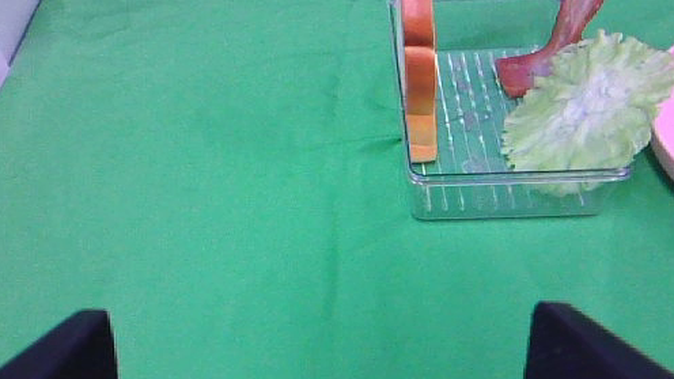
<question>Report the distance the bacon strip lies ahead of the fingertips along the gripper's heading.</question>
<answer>about 38.7cm</answer>
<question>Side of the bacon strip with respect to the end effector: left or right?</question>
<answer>right</answer>
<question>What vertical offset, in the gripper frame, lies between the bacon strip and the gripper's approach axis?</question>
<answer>up by 1.3cm</answer>
